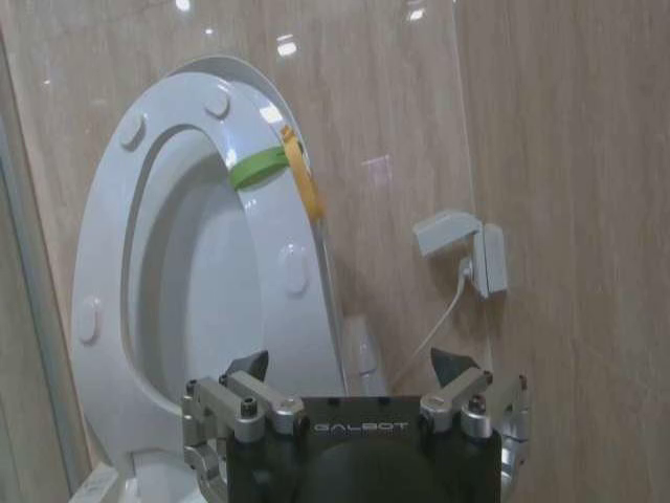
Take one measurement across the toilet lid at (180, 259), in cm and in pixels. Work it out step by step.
True span ≈ 34.5 cm
Endpoints: (74, 279), (313, 234)
Span in the image = √((313 − 74)² + (279 − 234)²) = 243 px
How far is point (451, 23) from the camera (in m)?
0.79
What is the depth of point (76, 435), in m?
0.90
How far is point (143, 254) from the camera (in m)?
0.50
